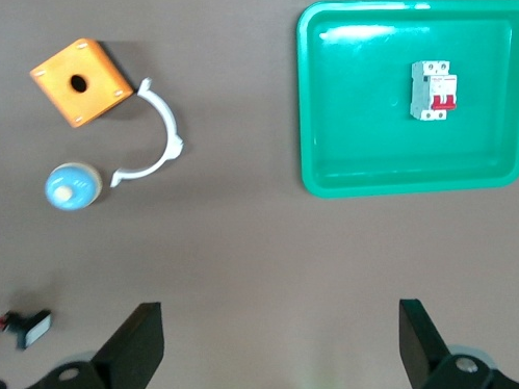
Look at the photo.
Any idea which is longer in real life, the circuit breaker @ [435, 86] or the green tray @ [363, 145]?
green tray

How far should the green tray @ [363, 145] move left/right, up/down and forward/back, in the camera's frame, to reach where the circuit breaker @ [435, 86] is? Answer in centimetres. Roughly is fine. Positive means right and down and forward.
8, -7, -7

